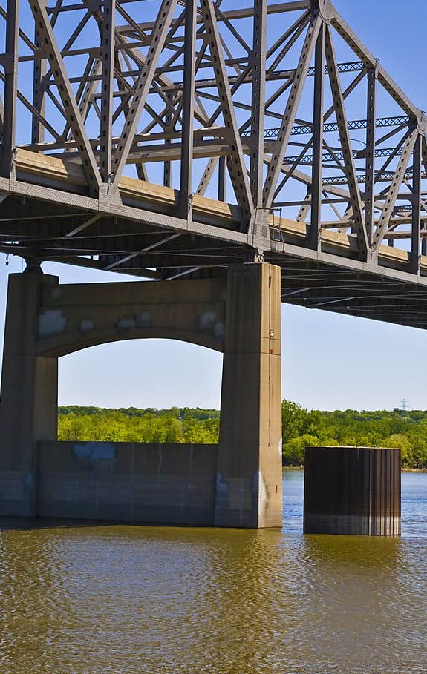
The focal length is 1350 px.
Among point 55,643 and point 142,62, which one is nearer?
point 55,643

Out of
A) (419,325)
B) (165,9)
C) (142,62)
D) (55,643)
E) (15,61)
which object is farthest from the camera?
(419,325)

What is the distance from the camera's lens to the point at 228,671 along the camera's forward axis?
1964 cm

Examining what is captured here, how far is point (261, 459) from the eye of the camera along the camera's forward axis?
138 ft

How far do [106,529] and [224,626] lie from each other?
64.5ft

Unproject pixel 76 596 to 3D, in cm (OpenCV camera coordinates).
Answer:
(-269, 513, 2663)

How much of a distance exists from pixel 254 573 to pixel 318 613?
5640 millimetres

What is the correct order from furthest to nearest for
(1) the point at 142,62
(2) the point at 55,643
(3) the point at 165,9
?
(1) the point at 142,62 > (3) the point at 165,9 > (2) the point at 55,643

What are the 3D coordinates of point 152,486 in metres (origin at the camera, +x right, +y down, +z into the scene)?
(-2.03, 4.99, 45.11)

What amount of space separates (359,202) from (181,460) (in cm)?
1329

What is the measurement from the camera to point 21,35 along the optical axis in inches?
1759

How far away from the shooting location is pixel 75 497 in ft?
154

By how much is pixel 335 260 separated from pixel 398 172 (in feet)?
31.8

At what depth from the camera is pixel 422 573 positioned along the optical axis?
3285 centimetres

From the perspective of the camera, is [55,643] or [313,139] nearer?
[55,643]

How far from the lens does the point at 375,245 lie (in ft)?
175

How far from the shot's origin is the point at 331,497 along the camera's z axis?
43.2 metres

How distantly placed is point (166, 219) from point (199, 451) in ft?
27.2

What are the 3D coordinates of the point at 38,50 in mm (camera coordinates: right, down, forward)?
(-4874, -8026, 37707)

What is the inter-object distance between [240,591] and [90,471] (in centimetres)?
1930

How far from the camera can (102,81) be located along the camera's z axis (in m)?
37.4

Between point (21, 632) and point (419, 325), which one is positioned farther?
point (419, 325)

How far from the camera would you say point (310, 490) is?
143 ft
